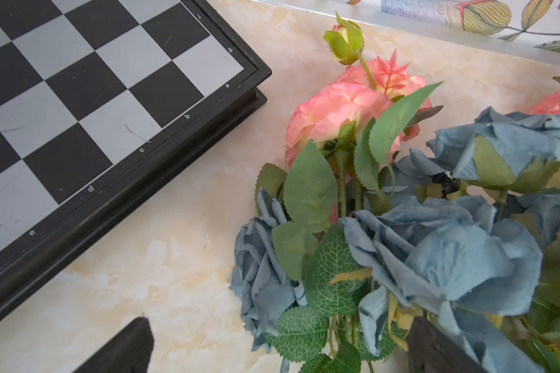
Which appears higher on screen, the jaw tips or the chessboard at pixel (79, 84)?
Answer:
The chessboard at pixel (79, 84) is higher in the photo.
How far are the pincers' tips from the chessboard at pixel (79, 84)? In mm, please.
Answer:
It measures 188 mm.
